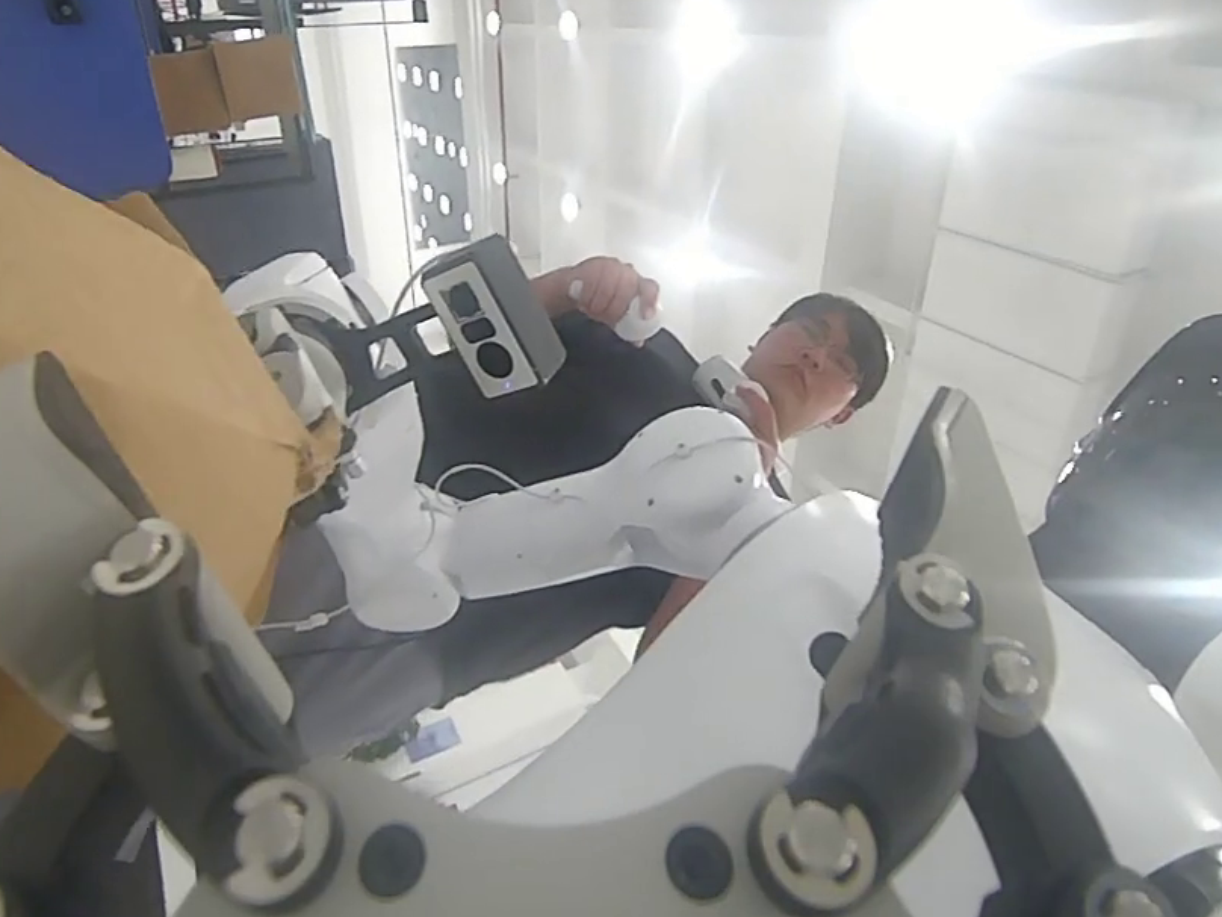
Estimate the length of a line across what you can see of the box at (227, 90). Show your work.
True size ~ 8.2 cm
Opposite edges: (218, 42), (233, 122)
Size in the image = sqrt((233 - 218)**2 + (122 - 42)**2) = 81 px
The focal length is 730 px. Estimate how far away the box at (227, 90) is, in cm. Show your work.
Depth = focal length * true size / size in the image = 730 * 8.2 / 81 = 73.9 cm
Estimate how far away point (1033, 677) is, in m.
0.08
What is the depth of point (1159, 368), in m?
0.52
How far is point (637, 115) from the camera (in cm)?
608.0
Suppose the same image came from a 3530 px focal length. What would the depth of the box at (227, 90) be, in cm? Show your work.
Depth = focal length * true size / size in the image = 3530 * 8.2 / 81 = 357.4 cm
